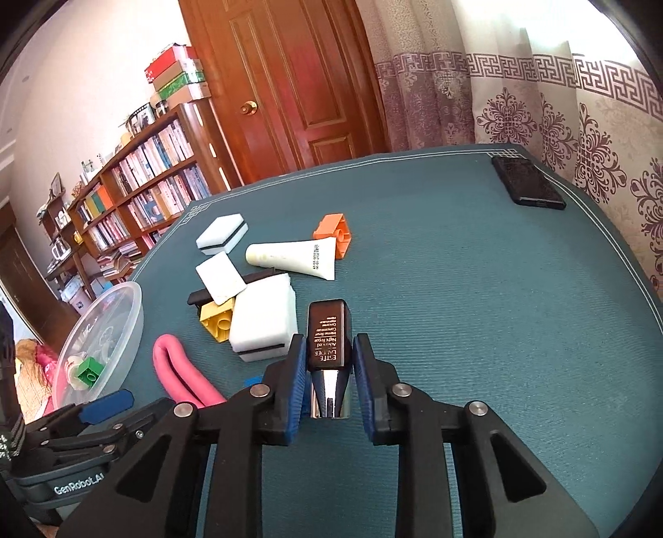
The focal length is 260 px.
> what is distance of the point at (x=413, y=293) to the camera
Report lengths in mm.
~187 millimetres
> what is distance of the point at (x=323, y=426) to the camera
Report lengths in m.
~0.133 metres
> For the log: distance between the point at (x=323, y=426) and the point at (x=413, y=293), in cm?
~11.6 centimetres
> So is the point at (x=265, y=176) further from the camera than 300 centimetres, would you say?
No
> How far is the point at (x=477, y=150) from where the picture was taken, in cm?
~37.4 centimetres
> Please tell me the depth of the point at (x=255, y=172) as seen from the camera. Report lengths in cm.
~116.7 centimetres
